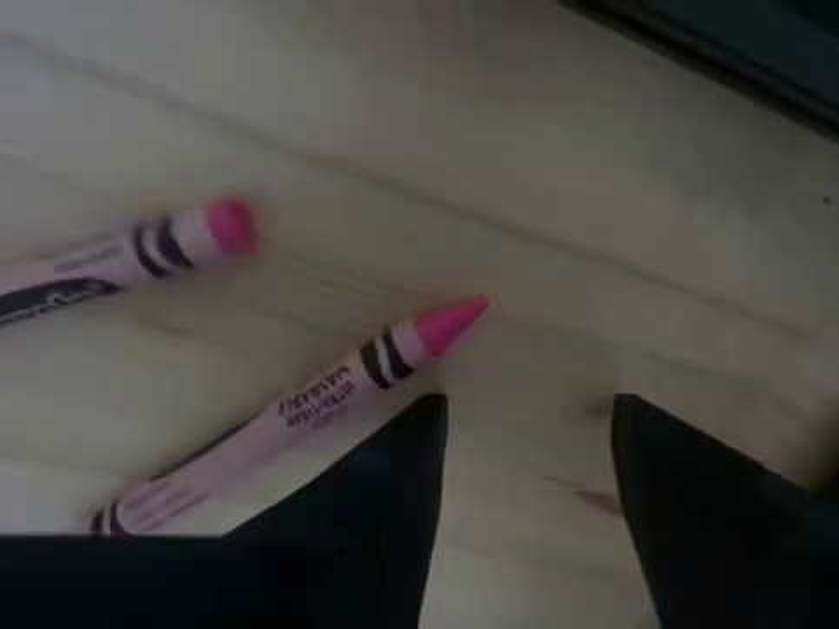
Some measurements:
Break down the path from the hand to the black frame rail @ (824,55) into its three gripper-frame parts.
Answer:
1.7 in to the right; 2.5 in up; 0.0 in back
